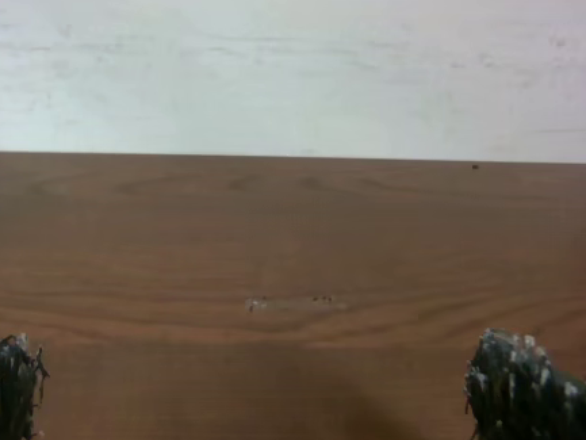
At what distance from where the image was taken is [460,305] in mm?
364

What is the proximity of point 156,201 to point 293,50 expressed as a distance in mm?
247

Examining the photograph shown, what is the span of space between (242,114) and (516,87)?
347 millimetres

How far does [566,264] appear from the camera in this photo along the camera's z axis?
0.427 m

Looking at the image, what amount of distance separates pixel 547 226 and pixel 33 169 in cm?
59.5

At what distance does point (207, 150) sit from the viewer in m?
0.591

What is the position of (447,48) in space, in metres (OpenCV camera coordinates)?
(0.184, -0.208, 0.556)

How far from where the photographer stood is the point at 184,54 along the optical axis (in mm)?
525

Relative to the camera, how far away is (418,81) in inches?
22.54

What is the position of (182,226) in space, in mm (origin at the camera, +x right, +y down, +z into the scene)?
(-113, 7, 434)

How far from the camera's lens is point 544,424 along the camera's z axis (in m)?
0.071

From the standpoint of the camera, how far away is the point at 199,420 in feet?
0.828

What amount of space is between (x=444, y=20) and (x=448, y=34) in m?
0.017

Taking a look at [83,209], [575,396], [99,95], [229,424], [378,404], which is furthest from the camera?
[99,95]

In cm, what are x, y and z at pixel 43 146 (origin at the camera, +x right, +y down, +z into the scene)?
(-34.1, -10.0, 56.4)

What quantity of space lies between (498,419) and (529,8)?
1.932 feet

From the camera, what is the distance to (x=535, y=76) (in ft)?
1.917

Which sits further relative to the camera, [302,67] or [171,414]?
[302,67]

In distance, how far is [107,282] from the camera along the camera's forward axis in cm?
35.2

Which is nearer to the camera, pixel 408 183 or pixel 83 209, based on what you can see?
pixel 83 209

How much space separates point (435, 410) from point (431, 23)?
44.3 cm

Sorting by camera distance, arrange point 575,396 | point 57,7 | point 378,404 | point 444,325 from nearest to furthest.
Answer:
point 575,396 → point 378,404 → point 444,325 → point 57,7

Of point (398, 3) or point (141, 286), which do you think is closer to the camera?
point (141, 286)
